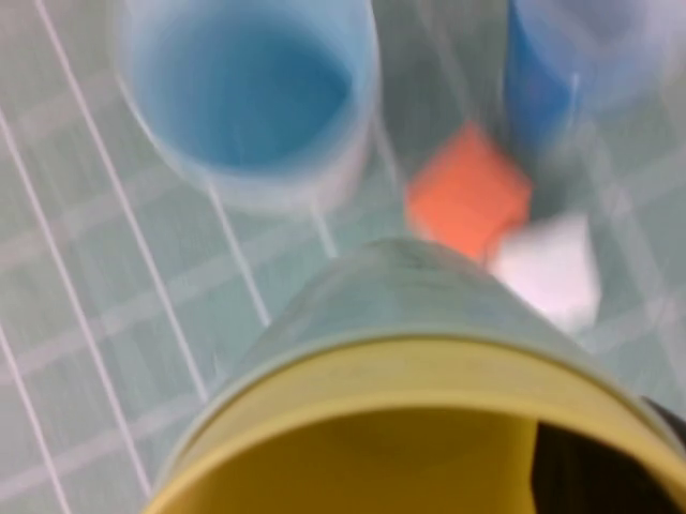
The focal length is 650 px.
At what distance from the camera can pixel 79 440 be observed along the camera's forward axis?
0.31 m

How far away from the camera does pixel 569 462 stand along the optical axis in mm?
91

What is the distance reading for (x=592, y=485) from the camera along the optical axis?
0.271ft

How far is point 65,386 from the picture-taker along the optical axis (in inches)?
12.37

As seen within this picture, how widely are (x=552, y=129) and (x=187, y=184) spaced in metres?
0.17

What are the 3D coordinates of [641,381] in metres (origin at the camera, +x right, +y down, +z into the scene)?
(0.136, 0.051, 0.291)

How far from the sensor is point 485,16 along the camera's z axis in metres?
0.30

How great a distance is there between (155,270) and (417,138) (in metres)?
0.14

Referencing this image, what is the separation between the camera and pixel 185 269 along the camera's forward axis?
31.2 centimetres

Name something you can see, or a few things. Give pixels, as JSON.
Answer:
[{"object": "green cup", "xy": [397, 295]}, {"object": "yellow cup", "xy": [354, 451]}]

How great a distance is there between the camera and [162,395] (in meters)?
0.31

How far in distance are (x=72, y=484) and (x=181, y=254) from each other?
12.2 centimetres

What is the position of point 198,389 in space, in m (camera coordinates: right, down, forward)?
(-0.065, 0.058, 0.309)

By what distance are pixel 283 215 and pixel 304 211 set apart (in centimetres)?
1.1

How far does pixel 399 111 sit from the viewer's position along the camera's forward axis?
304 mm
